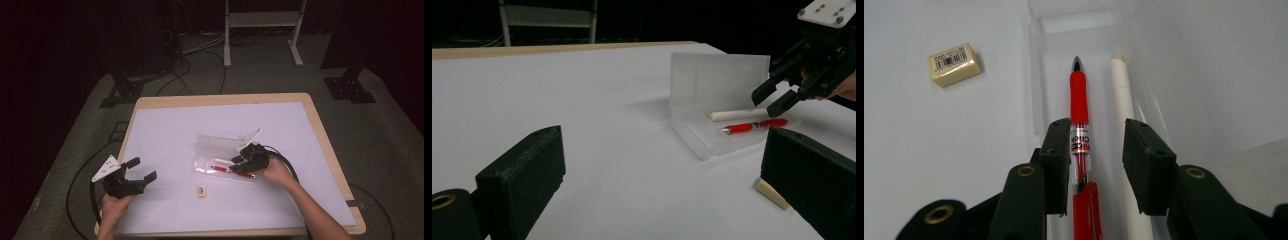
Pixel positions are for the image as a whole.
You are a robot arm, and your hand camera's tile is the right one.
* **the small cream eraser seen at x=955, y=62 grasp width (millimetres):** 34
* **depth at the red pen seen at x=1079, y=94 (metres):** 0.145
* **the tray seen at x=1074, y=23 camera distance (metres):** 0.186
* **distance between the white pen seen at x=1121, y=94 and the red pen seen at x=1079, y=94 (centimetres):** 2.9
